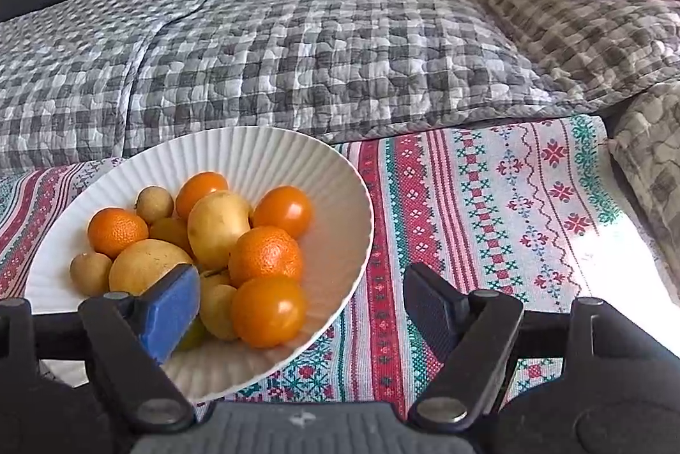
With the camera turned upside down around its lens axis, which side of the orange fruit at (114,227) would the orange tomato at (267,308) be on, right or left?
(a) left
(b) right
a
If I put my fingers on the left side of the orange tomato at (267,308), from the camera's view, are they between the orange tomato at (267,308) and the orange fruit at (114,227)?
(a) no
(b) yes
b
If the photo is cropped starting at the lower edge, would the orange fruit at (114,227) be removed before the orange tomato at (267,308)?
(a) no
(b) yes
a
